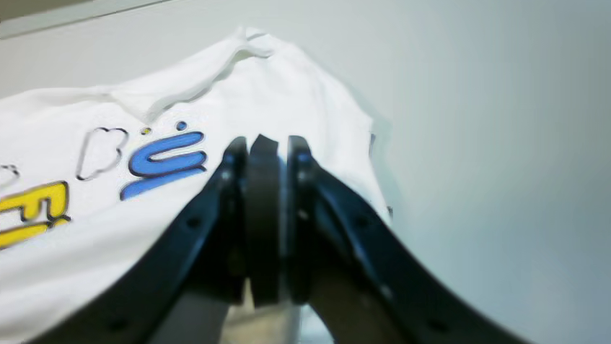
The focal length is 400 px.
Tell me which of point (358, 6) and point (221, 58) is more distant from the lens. point (358, 6)
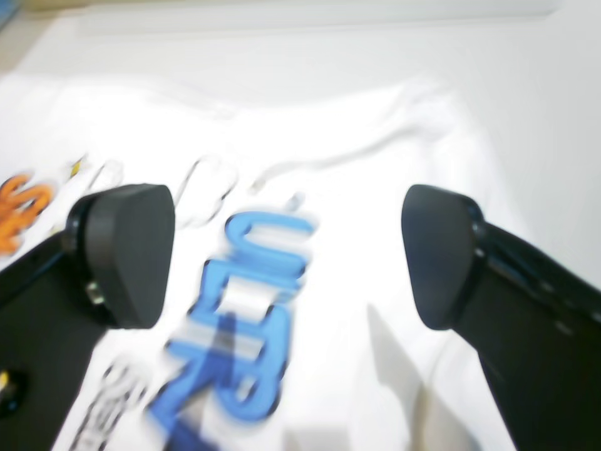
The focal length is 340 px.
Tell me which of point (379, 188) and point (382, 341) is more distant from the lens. point (379, 188)
